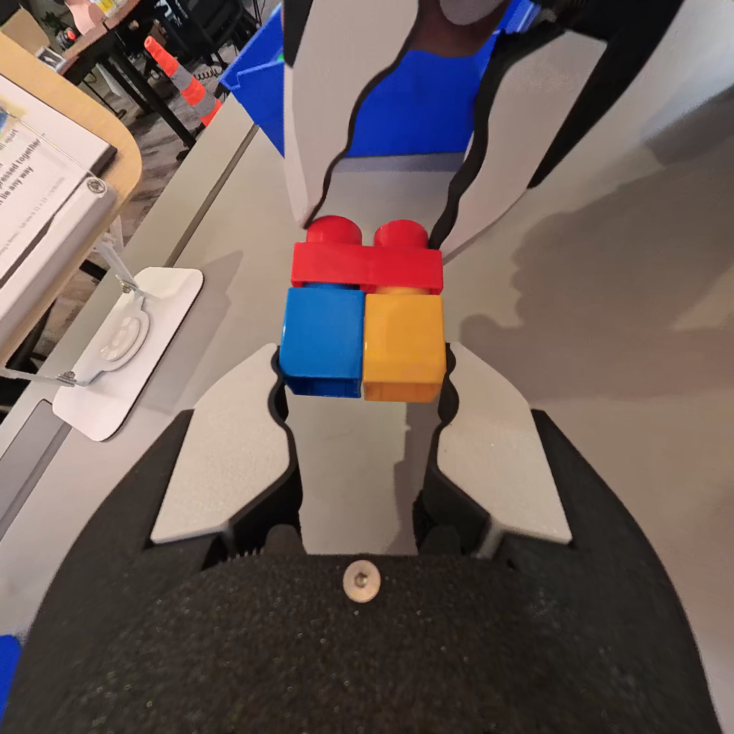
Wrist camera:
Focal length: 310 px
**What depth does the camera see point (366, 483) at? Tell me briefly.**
Looks like 20.5 centimetres.

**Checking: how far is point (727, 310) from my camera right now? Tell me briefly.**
Roughly 16.7 centimetres from the viewpoint.

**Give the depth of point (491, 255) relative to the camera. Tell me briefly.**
23.9 centimetres from the camera.

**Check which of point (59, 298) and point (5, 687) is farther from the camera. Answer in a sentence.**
Point (59, 298) sits farther back.

